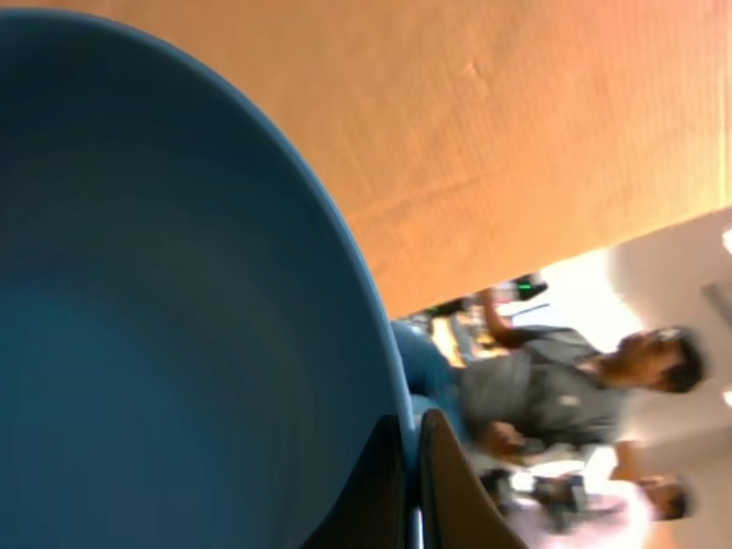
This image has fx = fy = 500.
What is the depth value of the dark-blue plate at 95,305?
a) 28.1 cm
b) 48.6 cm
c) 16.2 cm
c
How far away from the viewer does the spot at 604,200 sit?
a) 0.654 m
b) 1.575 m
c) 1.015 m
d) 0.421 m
d
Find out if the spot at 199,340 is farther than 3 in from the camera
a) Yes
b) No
a
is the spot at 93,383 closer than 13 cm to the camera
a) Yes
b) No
b
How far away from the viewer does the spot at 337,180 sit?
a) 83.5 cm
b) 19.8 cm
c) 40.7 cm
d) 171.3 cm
c
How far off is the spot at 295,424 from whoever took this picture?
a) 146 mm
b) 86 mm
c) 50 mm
a
